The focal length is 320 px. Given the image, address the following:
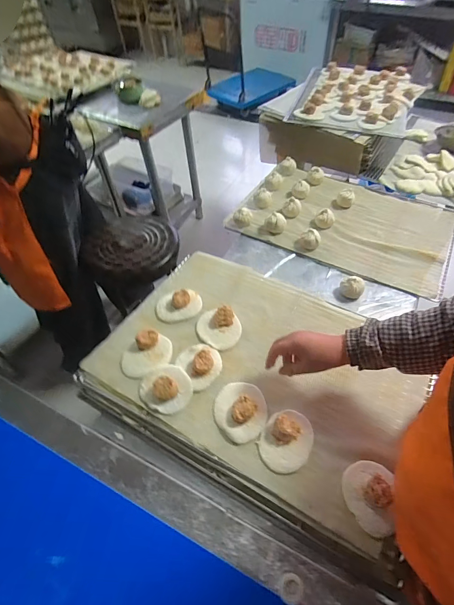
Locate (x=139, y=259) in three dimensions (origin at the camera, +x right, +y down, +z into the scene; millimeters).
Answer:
(-277, -139, 1047)

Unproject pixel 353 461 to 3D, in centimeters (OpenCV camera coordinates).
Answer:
(20.4, 25.7, 49.0)

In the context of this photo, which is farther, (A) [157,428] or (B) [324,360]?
(A) [157,428]

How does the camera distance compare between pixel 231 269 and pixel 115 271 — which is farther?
pixel 115 271

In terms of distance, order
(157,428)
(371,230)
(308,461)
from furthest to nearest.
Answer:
(371,230) > (157,428) > (308,461)

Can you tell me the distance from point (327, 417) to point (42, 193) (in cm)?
90.1

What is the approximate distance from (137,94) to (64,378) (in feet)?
4.495

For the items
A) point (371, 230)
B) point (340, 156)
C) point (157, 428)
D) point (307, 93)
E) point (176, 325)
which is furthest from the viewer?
point (307, 93)

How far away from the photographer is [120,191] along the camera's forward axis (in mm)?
1877

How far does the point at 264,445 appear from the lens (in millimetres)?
509

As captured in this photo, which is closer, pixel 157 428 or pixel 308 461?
pixel 308 461

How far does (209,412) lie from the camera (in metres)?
0.566

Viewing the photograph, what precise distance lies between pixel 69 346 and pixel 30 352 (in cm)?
37.6

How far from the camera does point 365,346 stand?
446mm

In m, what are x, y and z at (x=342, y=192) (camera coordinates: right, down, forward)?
(0.347, -0.329, 0.923)

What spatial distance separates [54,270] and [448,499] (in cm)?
108.4

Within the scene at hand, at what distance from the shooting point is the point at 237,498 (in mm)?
491

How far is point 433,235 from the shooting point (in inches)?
33.09

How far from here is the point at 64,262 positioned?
1035 mm

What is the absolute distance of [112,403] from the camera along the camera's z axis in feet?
1.965

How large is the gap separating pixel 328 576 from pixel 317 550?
0.036 meters

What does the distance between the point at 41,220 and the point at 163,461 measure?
74.7cm

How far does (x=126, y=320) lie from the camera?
70.9cm
